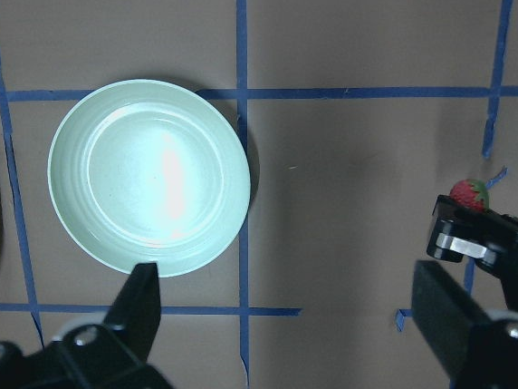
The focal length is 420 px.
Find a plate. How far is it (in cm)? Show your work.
Position in the image: (149, 170)
Endpoints: (48, 178), (248, 178)
Span in pixels = 248 − 48 = 200 px
True span ≈ 19.5 cm
Distance = focal length × true span ÷ span in pixels = 420 × 19.5 ÷ 200 = 41.0 cm
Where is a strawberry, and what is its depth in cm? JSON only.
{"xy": [469, 193], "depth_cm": 36.3}
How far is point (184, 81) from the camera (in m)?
0.406
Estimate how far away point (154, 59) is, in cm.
40.2
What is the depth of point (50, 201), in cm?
44.2
